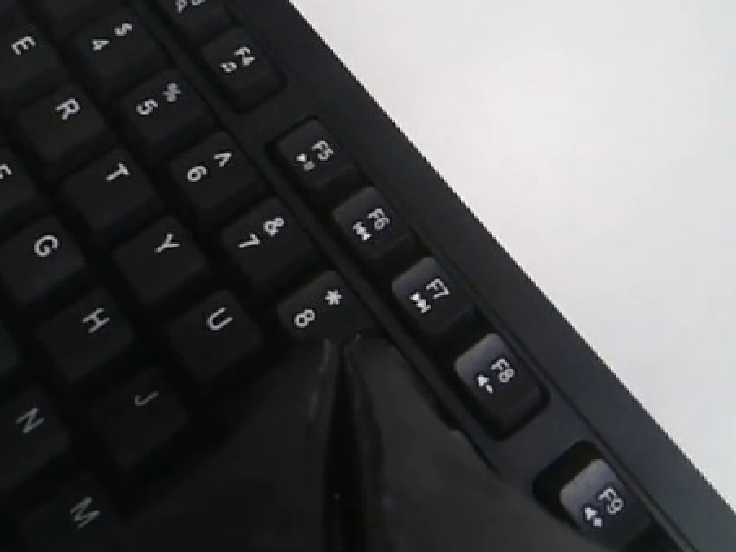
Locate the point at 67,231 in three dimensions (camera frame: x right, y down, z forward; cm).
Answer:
(-6.0, -0.9, 15.7)

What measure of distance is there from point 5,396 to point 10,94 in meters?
0.063

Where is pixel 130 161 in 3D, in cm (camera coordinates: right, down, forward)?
(-4.9, -2.3, 16.1)

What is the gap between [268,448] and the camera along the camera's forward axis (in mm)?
84

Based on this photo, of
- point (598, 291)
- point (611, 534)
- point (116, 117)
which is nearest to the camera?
point (611, 534)

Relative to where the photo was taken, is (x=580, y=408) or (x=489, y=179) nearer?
(x=580, y=408)

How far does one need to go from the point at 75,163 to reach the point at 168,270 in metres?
0.032

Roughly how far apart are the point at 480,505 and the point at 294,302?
0.279 feet

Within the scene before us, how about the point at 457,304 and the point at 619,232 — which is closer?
the point at 457,304

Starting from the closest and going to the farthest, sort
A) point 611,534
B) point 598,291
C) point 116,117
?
1. point 611,534
2. point 116,117
3. point 598,291

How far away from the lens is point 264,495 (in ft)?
0.245

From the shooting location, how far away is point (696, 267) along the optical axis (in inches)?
7.52

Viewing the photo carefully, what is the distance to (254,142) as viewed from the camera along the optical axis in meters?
0.168

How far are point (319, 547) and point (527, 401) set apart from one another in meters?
0.093

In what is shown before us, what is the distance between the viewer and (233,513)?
71 millimetres

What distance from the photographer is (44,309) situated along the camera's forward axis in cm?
15.2

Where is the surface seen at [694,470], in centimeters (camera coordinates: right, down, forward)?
(5.9, 3.5, 15.4)

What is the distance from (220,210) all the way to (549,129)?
8.7cm

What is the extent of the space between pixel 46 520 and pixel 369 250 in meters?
0.075

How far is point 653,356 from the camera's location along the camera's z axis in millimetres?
184

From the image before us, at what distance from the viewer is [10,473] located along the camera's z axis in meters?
0.142

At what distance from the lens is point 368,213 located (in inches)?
6.34
